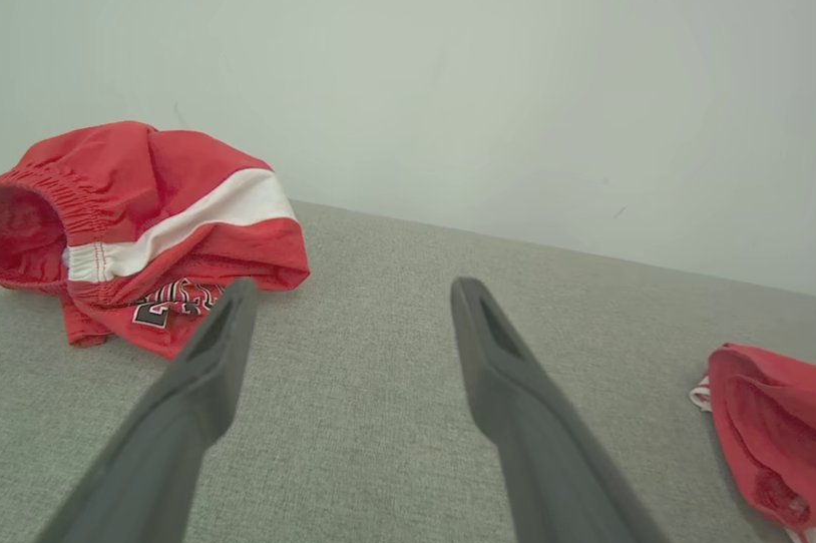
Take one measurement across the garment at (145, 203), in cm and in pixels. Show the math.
Actual size ≈ 11.8 cm
Edges: (127, 338), (155, 130)
Size in pixels = √((155 − 127)² + (338 − 130)²) = 210 px
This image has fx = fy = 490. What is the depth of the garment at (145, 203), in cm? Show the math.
Distance from the camera = focal length × actual size / size in pixels = 490 × 11.8 / 210 = 27.5 cm
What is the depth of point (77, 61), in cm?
61.7
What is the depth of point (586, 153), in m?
0.590
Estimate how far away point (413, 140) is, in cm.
61.1
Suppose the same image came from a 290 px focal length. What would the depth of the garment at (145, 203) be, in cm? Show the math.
Distance from the camera = focal length × actual size / size in pixels = 290 × 11.8 / 210 = 16.3 cm
